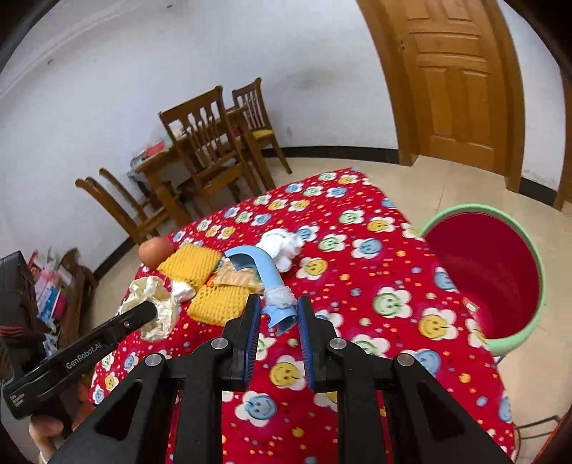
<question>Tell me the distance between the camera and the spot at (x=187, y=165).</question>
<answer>3.7 feet</answer>
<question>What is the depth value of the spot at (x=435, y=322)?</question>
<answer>0.5 feet</answer>
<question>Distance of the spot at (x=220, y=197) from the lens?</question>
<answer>6.7 feet</answer>
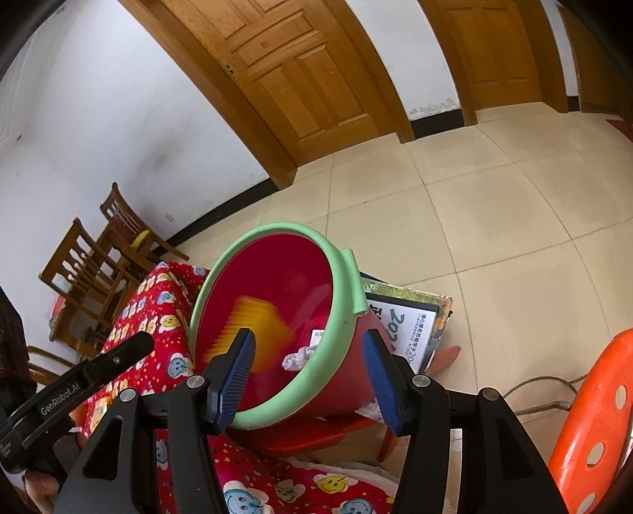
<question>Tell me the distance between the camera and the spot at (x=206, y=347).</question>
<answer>1.0 feet</answer>
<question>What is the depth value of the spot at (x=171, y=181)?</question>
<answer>5.4 feet</answer>
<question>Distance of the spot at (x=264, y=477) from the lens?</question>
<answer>0.5 feet</answer>
